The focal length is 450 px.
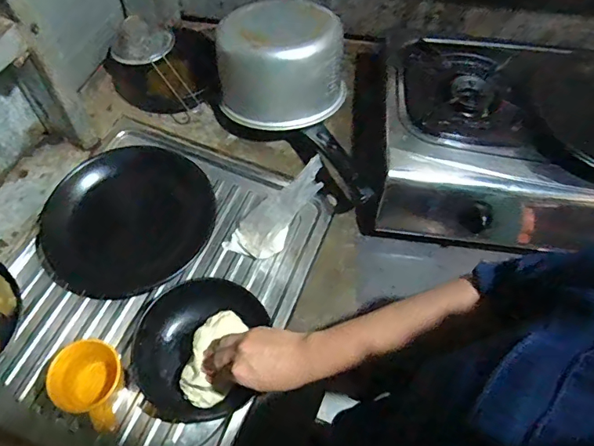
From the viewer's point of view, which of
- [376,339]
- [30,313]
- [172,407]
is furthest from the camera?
[30,313]

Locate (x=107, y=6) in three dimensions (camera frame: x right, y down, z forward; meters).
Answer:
(-0.330, -0.376, 0.766)

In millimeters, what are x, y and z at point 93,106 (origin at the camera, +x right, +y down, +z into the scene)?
(-375, -213, 814)

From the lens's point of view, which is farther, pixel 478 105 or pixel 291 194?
pixel 478 105

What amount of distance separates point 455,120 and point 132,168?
1.690ft

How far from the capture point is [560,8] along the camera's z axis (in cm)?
81.8

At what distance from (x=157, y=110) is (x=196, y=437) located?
53.9 centimetres

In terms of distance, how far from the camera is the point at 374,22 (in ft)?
2.88

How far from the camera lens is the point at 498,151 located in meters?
0.69

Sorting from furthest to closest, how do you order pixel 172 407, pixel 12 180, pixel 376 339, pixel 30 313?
pixel 12 180, pixel 30 313, pixel 172 407, pixel 376 339

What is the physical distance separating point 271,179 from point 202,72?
0.26 metres

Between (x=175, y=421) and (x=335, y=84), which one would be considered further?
(x=335, y=84)

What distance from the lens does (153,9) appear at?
803mm

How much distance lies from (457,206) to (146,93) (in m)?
0.56

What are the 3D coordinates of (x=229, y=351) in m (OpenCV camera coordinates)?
(-0.076, 0.146, 0.516)

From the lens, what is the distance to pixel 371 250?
729mm

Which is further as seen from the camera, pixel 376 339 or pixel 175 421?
pixel 175 421

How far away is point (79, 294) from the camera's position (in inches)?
25.90

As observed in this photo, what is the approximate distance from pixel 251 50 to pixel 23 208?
434mm

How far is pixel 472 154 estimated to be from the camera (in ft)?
2.23

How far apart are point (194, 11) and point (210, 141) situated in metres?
0.29

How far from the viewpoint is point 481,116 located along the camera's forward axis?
72.3cm

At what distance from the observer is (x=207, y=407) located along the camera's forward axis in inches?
22.43
